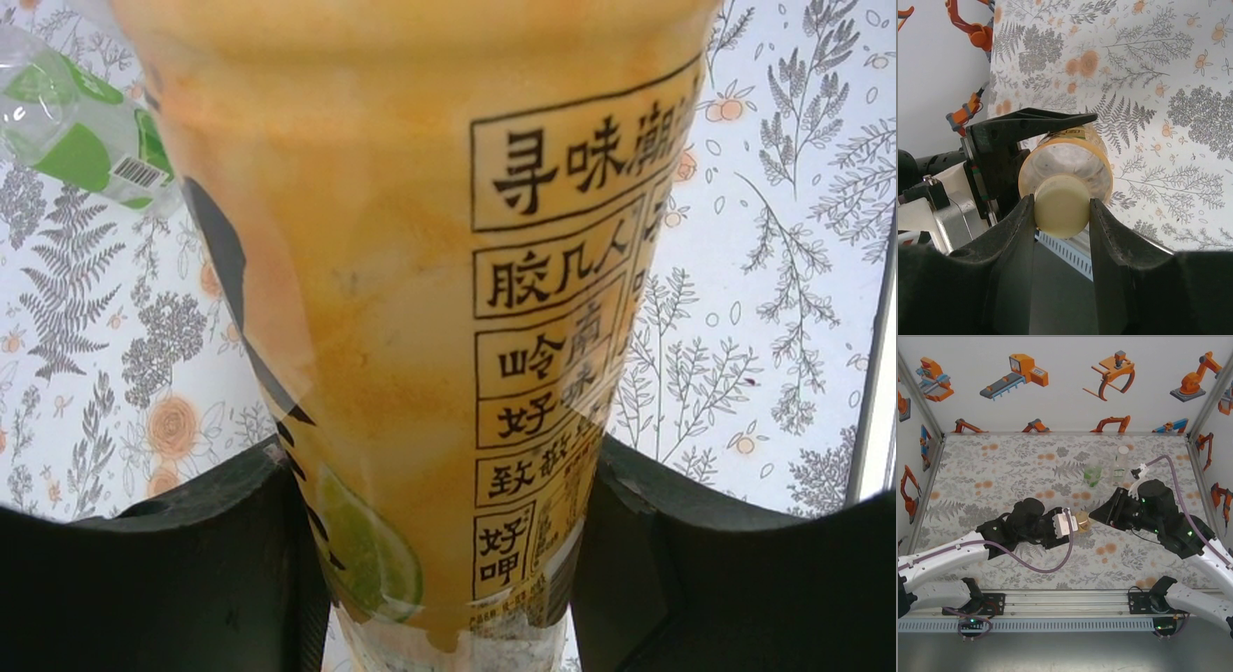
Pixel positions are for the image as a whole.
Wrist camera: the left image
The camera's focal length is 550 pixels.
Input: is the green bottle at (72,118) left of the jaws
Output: yes
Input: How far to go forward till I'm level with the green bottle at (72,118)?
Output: 7.5 in
